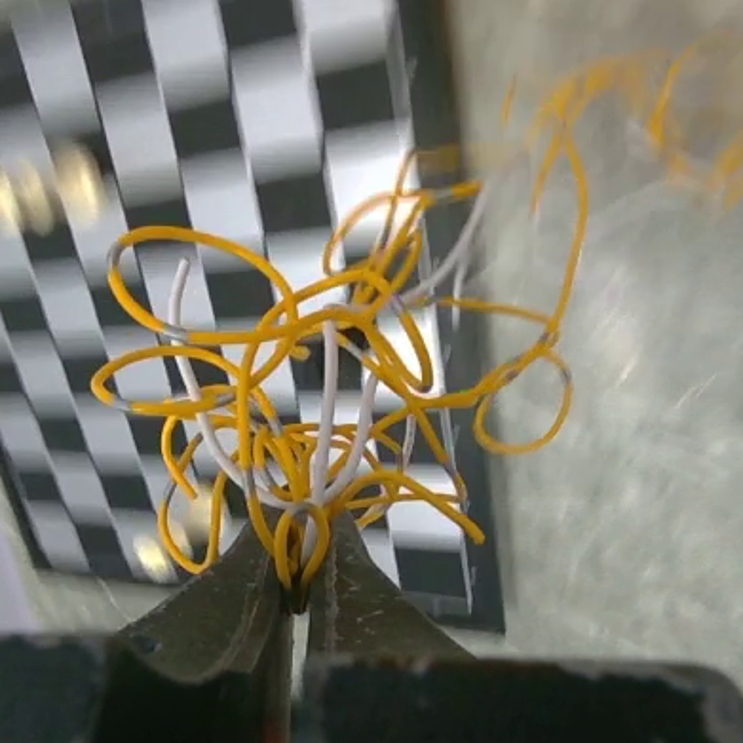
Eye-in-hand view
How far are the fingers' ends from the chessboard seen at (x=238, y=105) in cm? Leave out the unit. 21.9
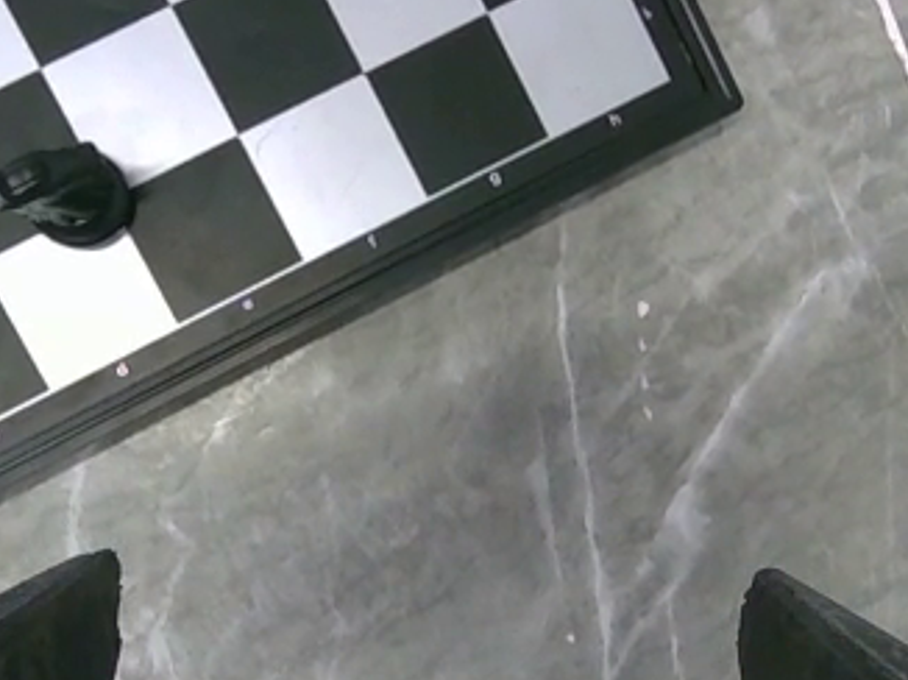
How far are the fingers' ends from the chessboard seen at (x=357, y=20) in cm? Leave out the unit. 18.2
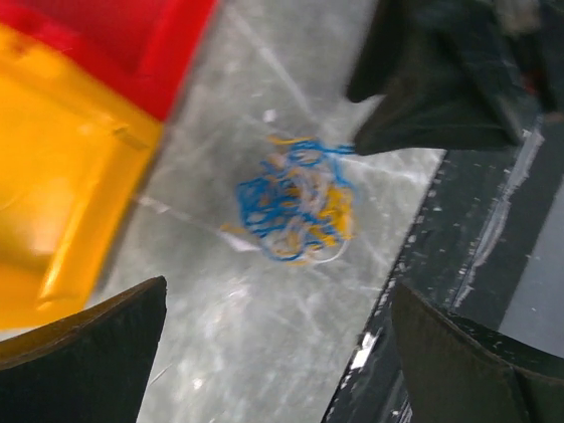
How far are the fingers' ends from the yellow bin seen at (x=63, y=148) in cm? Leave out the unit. 16.7
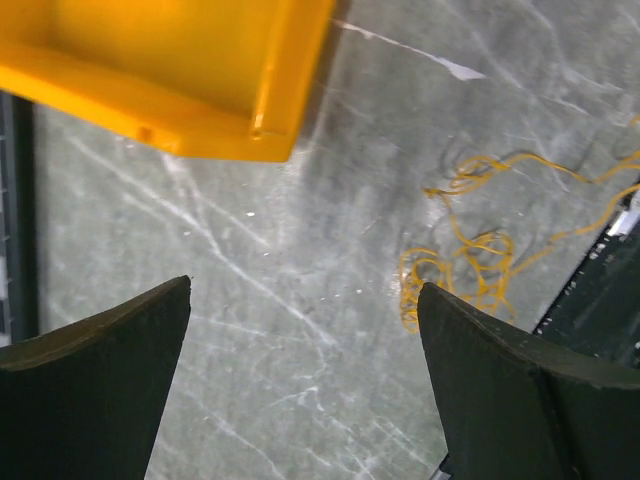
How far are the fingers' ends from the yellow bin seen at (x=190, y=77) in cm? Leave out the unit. 16.0
